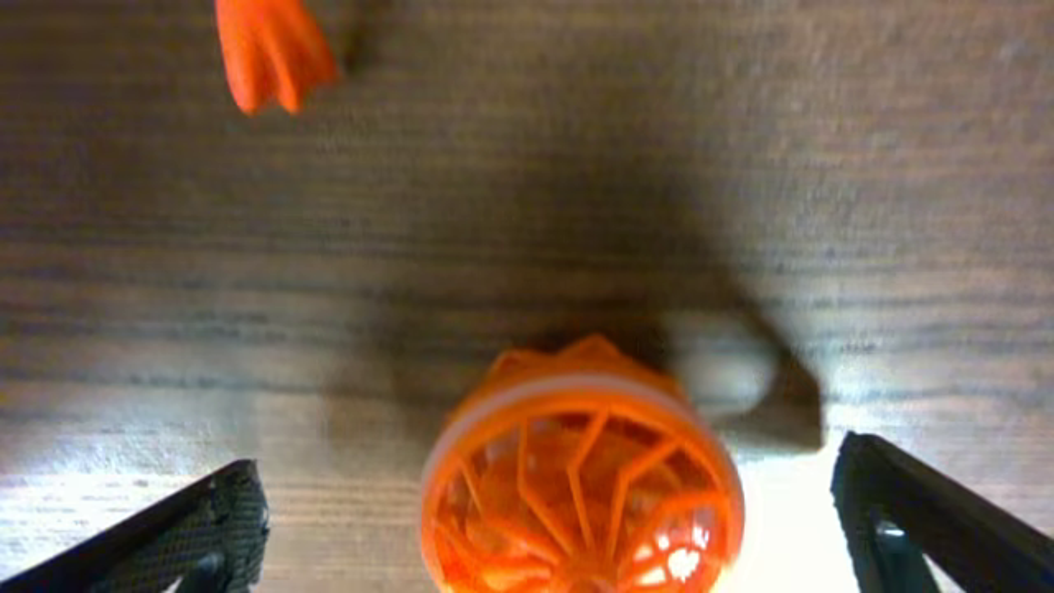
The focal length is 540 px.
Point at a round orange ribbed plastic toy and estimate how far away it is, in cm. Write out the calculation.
Position in the image: (583, 493)
Opposite edges: (427, 464), (732, 464)
Span in pixels = 732 − 427 = 305 px
Real span ≈ 4.8 cm
Depth = focal length × real span / span in pixels = 540 × 4.8 / 305 = 8.5 cm
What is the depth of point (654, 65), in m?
0.089
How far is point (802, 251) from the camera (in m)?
0.097
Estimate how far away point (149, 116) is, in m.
0.093
